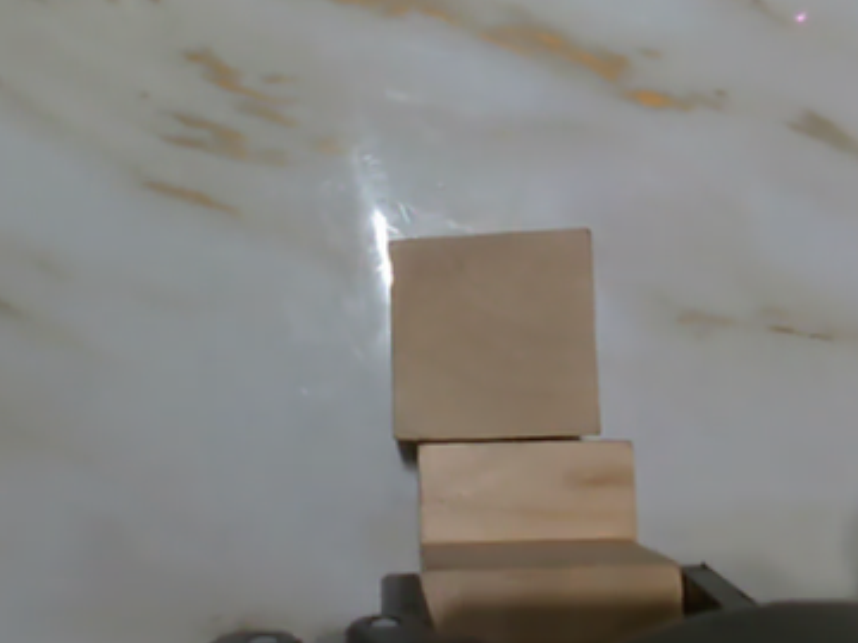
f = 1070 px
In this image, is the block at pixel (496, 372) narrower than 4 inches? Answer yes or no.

yes

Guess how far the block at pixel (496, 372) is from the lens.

roughly 9.8 inches

